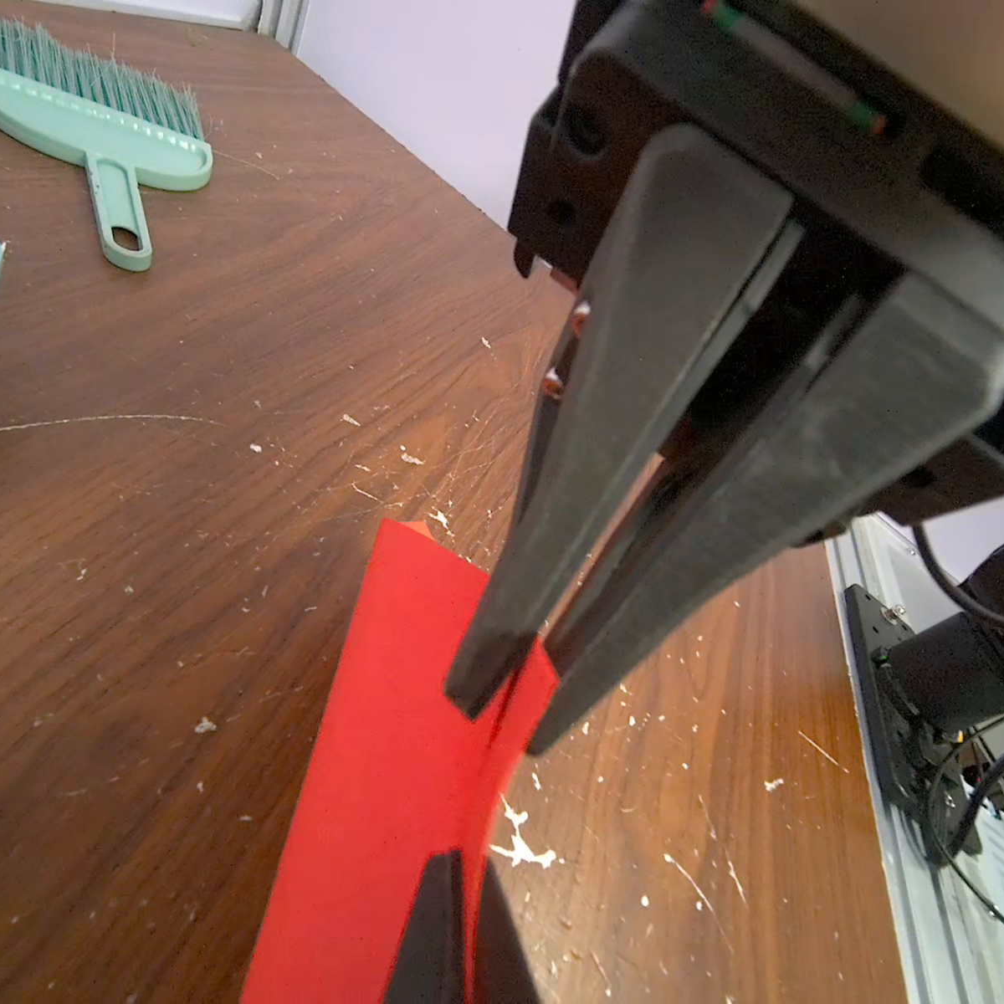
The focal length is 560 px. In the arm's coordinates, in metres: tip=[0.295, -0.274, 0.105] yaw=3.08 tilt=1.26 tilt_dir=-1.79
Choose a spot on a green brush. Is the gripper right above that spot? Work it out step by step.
Green brush: at (96, 113)
Spot straight below the gripper: (453, 865)
Offset right in the image: about -0.190 m
Offset up in the image: about 0.348 m
Image right, in the arm's axes = (cos(yaw), sin(yaw)) = (cos(3.08), sin(3.08)) = (-0.998, 0.062)
Image up, in the arm's axes = (-sin(yaw), cos(yaw)) = (-0.062, -0.998)
Move = offset right * image right + offset up * image up = -0.190 * (-0.998, 0.062) + 0.348 * (-0.062, -0.998) = (0.168, -0.359) m
Target = tip + move = (0.295, -0.274) + (0.168, -0.359) = (0.463, -0.633) m
Length of the move = sqrt(0.168^2 + (-0.359)^2) = 0.396 m
Lined up (within 0.02 m)? 0.396 >= 0.02, so no
